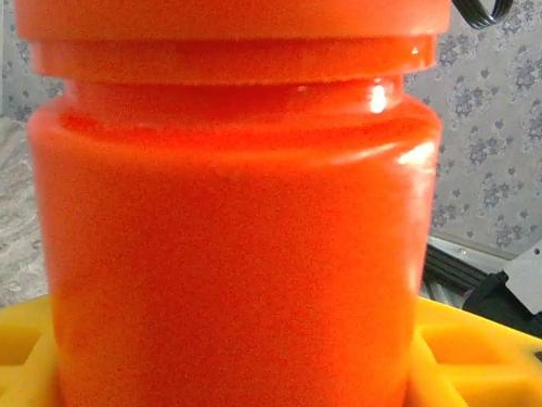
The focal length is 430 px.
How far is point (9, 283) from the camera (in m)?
0.427
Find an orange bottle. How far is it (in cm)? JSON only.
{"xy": [234, 151], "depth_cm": 4.5}
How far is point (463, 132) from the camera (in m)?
0.651
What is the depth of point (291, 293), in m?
0.049
